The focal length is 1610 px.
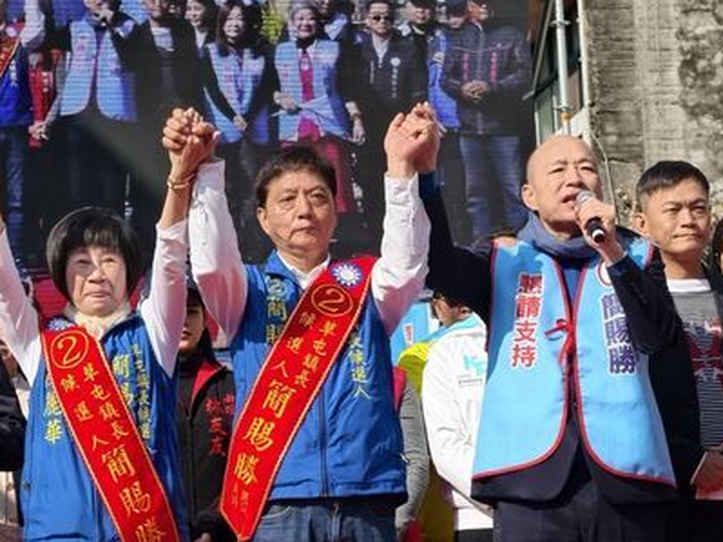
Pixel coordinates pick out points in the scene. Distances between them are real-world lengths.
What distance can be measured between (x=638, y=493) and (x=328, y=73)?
23.0ft

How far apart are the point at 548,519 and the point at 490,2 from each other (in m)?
7.20

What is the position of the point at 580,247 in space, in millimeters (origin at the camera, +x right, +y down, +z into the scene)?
(584, -63, 4315)

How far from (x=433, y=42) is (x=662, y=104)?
7.15 feet

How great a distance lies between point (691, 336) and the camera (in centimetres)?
470

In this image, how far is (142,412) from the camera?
4.29 meters

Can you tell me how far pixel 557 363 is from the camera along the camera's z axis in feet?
13.7

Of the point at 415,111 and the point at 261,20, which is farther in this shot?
the point at 261,20

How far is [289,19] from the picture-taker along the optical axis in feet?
35.6

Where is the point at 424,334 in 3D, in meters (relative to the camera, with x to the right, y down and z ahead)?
(0.30, 0.30, 7.70)

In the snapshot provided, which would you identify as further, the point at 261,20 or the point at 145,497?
the point at 261,20

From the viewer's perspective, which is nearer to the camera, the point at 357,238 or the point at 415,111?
the point at 415,111

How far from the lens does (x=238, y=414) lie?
4.19 metres

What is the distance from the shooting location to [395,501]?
160 inches

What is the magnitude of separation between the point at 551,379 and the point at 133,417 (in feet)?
3.63

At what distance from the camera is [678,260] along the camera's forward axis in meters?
4.82

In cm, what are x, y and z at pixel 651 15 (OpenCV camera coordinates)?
(217, -191, 1211)

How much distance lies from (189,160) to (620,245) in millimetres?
1097

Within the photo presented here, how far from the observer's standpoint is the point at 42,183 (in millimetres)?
10432

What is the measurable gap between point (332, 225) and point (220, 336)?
1.65 ft

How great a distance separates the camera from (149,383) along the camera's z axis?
432 centimetres
